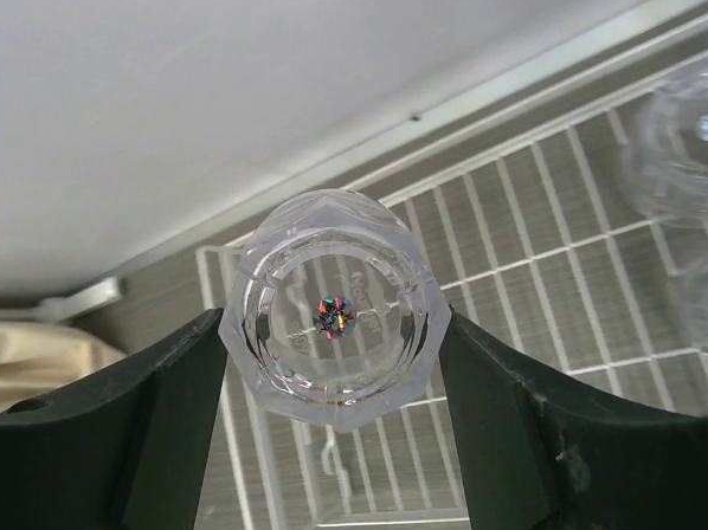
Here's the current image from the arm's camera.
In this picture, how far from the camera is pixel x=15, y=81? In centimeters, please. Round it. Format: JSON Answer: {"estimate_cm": 29}
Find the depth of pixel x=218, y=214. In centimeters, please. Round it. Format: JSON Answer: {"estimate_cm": 58}
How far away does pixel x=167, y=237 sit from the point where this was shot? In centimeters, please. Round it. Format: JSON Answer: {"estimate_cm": 62}
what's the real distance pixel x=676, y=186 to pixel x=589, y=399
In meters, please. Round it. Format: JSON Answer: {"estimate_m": 0.22}
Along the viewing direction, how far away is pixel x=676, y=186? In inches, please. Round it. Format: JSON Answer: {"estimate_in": 10}
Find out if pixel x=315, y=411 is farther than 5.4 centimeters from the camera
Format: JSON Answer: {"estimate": true}
